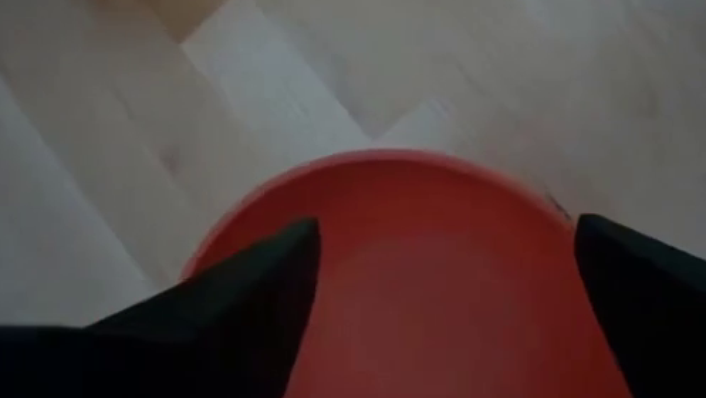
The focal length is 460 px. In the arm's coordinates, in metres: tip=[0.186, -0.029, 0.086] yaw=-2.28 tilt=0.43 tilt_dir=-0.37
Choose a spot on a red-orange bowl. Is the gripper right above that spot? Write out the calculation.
Red-orange bowl: pixel (415, 265)
Where the gripper would land: (461, 203)
Gap right in the picture ≈ -0.020 m
Gap up in the picture ≈ -0.027 m
Picture right, in the arm's axes = (cos(yaw), sin(yaw)) = (cos(-2.28), sin(-2.28)) = (-0.651, -0.759)
Picture up, in the arm's axes = (-sin(yaw), cos(yaw)) = (0.759, -0.651)
Move = gap right × picture right + gap up × picture up = -0.020 × (-0.651, -0.759) + (-0.027) × (0.759, -0.651) = (-0.007, 0.033) m
Target = tip + move = (0.186, -0.029) + (-0.007, 0.033) = (0.179, 0.004) m
Length of the move = √((-0.007)² + 0.033²) = 0.034 m
Lined up (within 0.02 m)? 0.034 ≥ 0.02, so no
